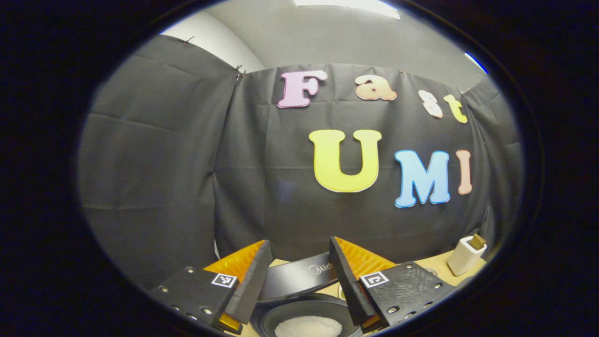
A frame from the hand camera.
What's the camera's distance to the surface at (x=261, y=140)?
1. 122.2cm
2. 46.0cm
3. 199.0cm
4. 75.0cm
4
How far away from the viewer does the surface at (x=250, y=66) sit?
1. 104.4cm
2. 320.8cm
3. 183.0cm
3
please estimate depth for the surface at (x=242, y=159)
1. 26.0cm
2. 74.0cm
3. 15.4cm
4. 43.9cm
2
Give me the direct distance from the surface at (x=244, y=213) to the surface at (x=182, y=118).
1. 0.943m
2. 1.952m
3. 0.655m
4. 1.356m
3
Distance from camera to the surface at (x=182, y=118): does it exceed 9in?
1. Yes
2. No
1
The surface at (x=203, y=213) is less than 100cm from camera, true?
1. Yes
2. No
1
